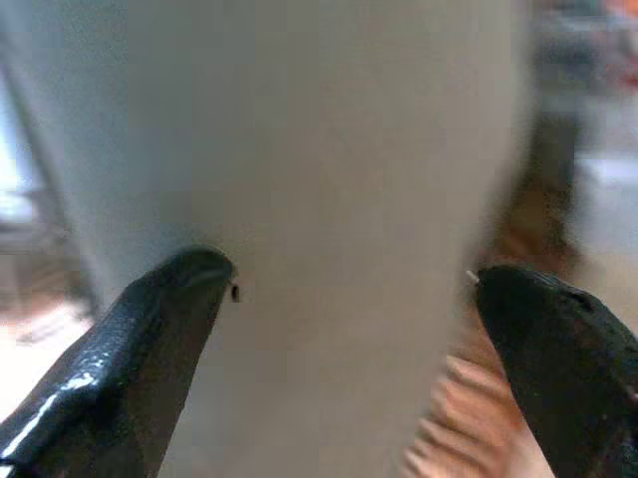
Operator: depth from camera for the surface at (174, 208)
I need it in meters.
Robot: 0.098 m
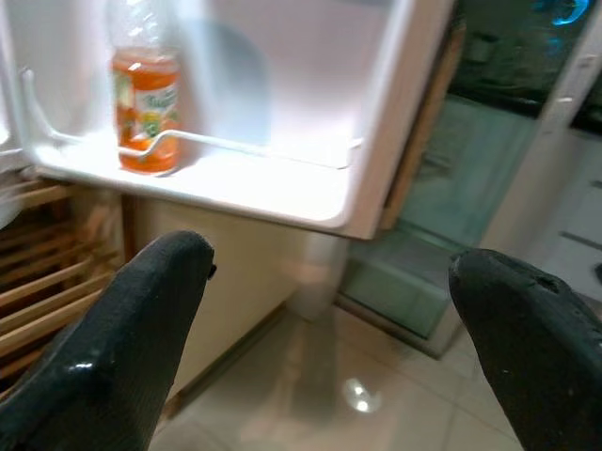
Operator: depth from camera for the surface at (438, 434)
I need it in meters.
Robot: 0.911 m
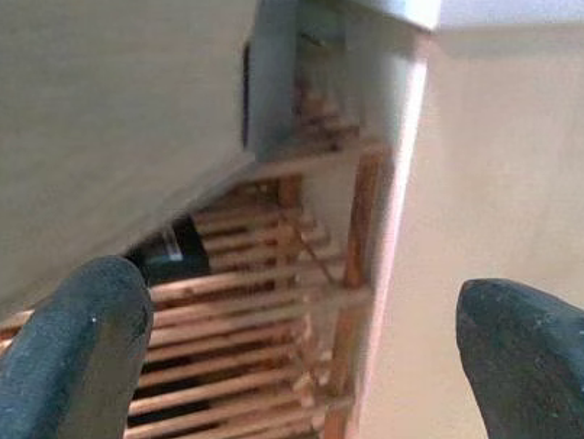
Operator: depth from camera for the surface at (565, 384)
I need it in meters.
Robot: 0.070 m
